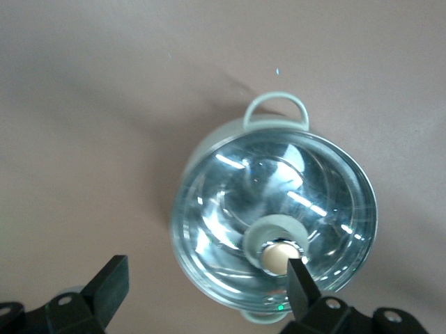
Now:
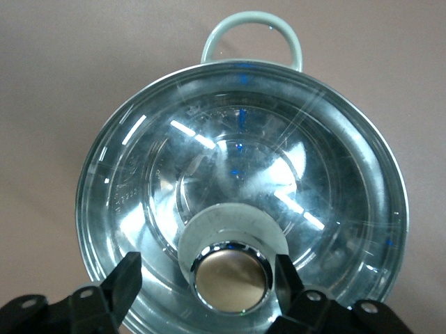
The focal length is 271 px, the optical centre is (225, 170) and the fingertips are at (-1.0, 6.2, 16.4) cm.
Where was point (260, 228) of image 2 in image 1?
[292, 228]
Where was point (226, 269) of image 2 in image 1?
[278, 253]
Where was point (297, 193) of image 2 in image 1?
[304, 193]
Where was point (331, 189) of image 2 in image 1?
[327, 186]
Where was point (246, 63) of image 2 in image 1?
[274, 128]
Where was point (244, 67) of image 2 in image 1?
[273, 130]
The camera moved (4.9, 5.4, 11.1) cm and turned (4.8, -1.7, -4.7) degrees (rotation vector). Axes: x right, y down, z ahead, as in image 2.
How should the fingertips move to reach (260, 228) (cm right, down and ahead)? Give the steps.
Same point in image 1: (292, 228)
Lens distortion: small
Corrected for the turn = (292, 228) rotated by (-4.8, 1.7, 4.7) degrees = (296, 259)
Shift in x = 296 - 260 = 36 px
Pixels from centre = 296 - 225 = 71 px
Depth = (focal length * move right - pixels from centre * move ahead) / shift = (271 * 4.9 - 71 * 11.1) / 36 = (1327.9 - 788.1) / 36 = 539.8 / 36 = 15.0 cm
Right of the camera = (x - centre x) * depth / focal length = (260 - 225) * 15.0 / 271 = 1.9 cm
Down from the camera = (y - centre y) * depth / focal length = (228 - 170) * 15.0 / 271 = 3.2 cm
From the fingertips = (right, down, depth) - fingertips = (1.9, 3.2, 15.0) - (-1.0, 6.2, 16.4) = (2.9, -3.0, -1.4) cm
Would closing now pinch that exact spot? no
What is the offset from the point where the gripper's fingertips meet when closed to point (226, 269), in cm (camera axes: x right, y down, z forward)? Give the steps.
Same point in image 1: (278, 253)
Lens distortion: small
Corrected for the turn = (278, 253) rotated by (-4.8, 1.7, 4.7) degrees = (280, 284)
Shift in x = 280 - 226 = 54 px
Pixels from centre = 280 - 225 = 55 px
Depth = (focal length * move right - pixels from centre * move ahead) / shift = (271 * 4.9 - 55 * 11.1) / 54 = (1327.9 - 610.5) / 54 = 717.4 / 54 = 13.3 cm
Right of the camera = (x - centre x) * depth / focal length = (226 - 225) * 13.3 / 271 = 0.0 cm
Down from the camera = (y - centre y) * depth / focal length = (269 - 170) * 13.3 / 271 = 4.9 cm
From the fingertips = (right, down, depth) - fingertips = (0.0, 4.9, 13.3) - (-1.0, 6.2, 16.4) = (1.0, -1.3, -3.1) cm
Would closing now pinch that exact spot? maybe
